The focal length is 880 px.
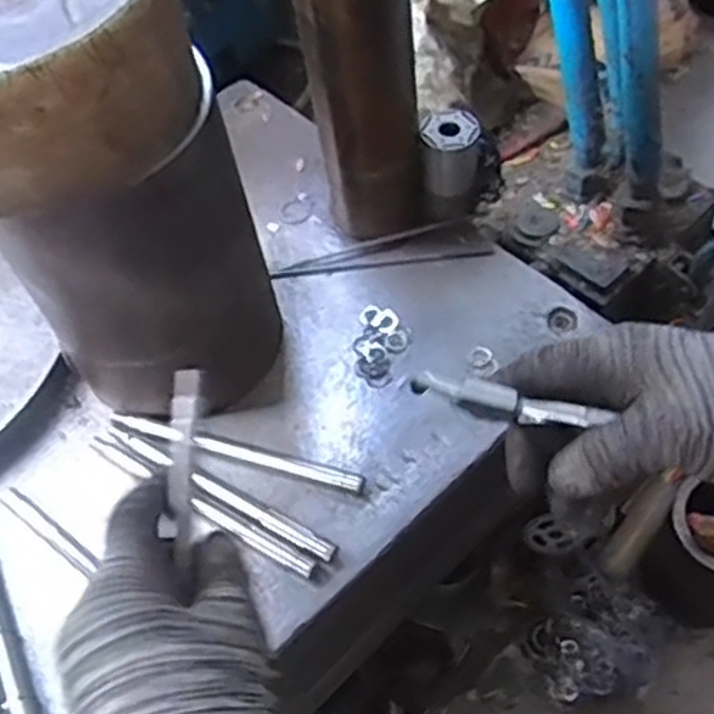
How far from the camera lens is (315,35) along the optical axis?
510 millimetres

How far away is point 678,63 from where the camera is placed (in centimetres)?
139.3

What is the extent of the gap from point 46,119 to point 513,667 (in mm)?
698

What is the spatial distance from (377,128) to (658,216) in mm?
289

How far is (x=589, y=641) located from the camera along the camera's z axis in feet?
2.610

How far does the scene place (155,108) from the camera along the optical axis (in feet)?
1.317

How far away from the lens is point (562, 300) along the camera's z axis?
573mm

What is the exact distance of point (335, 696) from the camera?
79.0cm

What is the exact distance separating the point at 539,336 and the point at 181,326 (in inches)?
8.95

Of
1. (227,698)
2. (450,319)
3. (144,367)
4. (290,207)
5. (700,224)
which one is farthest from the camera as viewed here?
(700,224)

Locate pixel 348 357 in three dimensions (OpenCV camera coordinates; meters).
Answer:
(-0.005, 0.001, 0.567)

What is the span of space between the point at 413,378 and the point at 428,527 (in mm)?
256

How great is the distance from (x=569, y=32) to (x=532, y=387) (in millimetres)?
340

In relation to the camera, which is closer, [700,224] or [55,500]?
[55,500]

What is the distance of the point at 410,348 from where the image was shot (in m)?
0.564

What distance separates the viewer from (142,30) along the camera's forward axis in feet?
1.244

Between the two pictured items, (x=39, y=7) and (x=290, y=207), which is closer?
(x=39, y=7)

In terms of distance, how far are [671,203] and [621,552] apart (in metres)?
0.333

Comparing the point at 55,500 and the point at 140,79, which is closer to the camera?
the point at 140,79

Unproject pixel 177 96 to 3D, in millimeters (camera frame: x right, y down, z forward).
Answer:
(-79, -115, 414)

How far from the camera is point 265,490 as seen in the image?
1.671ft

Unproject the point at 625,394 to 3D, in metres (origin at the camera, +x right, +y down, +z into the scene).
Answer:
(0.119, 0.017, 0.384)

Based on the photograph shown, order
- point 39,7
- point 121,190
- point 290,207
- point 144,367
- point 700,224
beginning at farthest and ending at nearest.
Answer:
point 700,224 > point 290,207 > point 144,367 > point 121,190 > point 39,7
